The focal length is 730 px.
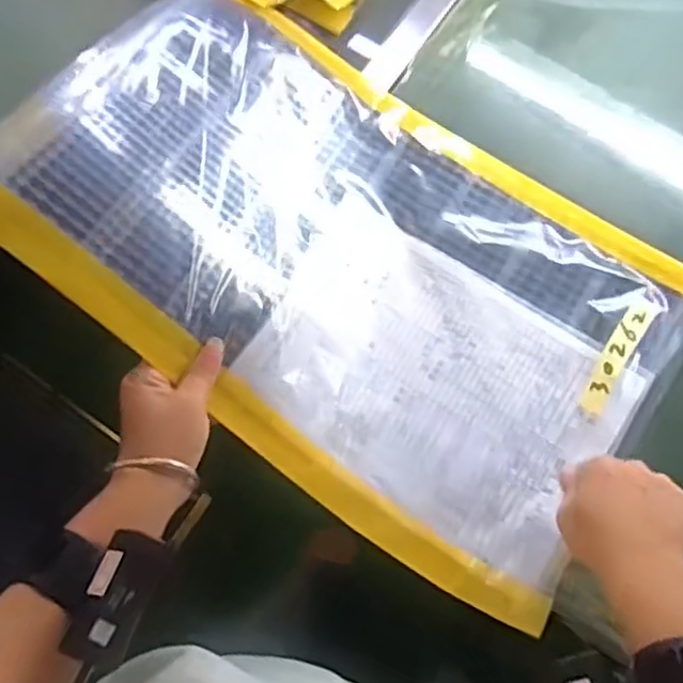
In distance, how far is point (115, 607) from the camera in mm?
404

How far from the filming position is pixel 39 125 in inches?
20.13

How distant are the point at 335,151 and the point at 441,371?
21.3 centimetres

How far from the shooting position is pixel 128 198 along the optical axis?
20.86 inches

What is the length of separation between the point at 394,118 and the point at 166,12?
0.703 feet

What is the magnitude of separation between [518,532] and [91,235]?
395 millimetres

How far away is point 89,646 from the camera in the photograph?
15.72 inches

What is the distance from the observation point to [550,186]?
66.2 centimetres

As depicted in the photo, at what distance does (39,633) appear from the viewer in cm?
40.9

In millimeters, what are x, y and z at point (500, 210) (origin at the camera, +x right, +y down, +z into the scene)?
(143, -119, 646)

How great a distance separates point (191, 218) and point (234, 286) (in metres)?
0.06

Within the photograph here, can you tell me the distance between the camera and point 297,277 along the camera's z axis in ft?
1.94

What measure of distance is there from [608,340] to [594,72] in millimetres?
263

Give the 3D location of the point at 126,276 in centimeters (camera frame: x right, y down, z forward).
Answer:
(-14.9, -4.7, 51.4)

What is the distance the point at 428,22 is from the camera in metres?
0.69

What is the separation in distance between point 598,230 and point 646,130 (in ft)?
0.37

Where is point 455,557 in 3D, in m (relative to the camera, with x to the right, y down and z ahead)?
(0.089, 0.165, 0.574)

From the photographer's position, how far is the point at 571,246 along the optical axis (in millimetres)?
634
